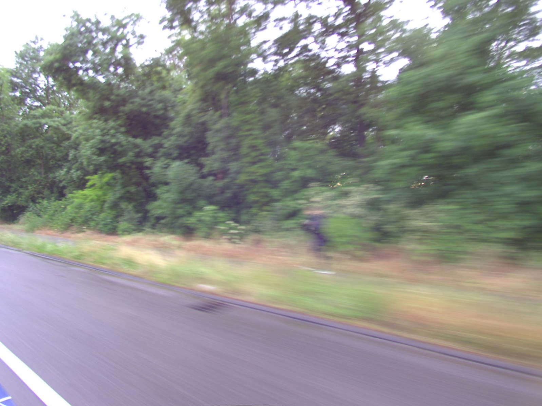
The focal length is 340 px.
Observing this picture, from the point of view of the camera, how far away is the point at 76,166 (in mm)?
28959

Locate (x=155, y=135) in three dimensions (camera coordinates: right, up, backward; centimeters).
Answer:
(-816, 467, -2335)

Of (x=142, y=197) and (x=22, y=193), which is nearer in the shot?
(x=142, y=197)

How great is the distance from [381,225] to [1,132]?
36322mm

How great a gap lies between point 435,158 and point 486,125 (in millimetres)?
1924

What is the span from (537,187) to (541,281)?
3111mm

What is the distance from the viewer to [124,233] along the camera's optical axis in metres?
17.9

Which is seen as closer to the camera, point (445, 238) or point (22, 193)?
point (445, 238)

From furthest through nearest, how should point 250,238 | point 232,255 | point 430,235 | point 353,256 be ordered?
1. point 250,238
2. point 232,255
3. point 353,256
4. point 430,235

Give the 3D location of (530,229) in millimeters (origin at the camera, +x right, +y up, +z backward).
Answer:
(6384, -633, -8909)

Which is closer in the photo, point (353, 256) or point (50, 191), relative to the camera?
point (353, 256)

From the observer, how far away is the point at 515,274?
793 cm

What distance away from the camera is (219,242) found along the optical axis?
45.7 feet

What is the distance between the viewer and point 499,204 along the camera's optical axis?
357 inches

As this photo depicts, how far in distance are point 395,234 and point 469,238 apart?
131 inches

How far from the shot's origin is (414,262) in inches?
339

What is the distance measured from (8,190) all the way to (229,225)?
98.5 feet

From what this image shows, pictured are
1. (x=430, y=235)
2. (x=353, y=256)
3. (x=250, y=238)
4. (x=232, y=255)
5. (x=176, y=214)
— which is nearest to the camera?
(x=430, y=235)

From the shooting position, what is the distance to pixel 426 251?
1019 centimetres

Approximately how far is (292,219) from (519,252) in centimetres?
804

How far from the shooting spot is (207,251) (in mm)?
12257

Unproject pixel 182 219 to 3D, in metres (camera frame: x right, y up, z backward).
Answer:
(-4.29, -0.78, -16.10)

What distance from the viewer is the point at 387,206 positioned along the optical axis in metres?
12.7
